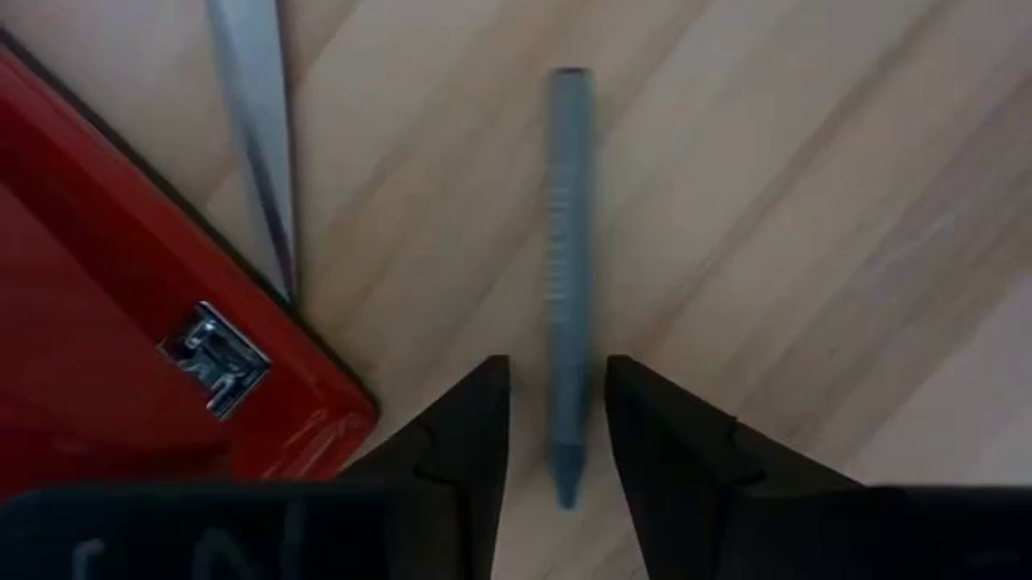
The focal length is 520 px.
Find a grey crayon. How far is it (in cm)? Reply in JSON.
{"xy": [565, 242], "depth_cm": 10.5}
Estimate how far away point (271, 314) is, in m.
0.099
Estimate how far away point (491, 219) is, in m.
0.106
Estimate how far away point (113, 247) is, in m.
0.091
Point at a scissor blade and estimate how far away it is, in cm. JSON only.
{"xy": [260, 129], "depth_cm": 10.3}
